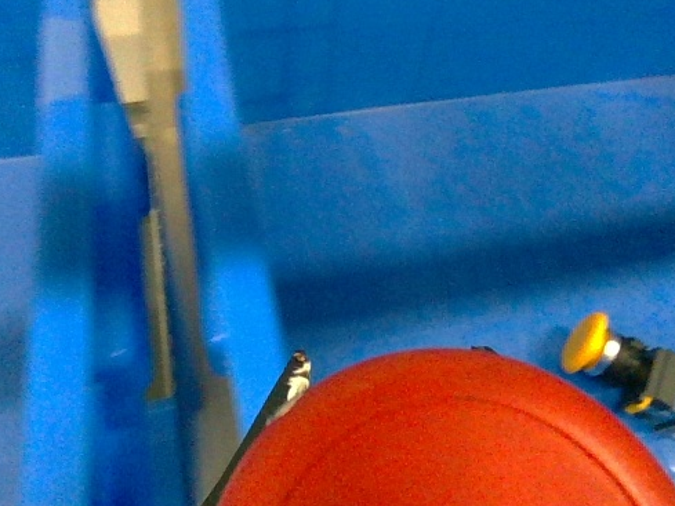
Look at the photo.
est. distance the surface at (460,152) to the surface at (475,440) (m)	0.345
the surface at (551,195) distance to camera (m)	0.389
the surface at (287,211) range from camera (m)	0.356
